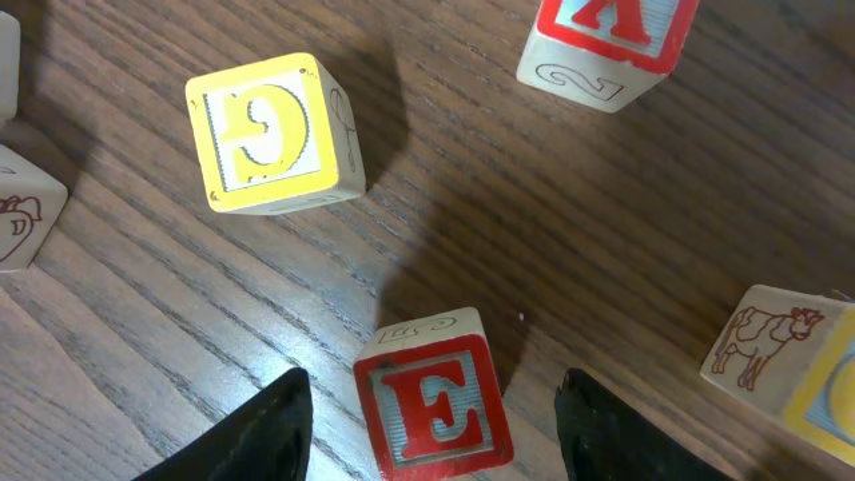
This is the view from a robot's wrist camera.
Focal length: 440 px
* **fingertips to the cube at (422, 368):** 0.3 in
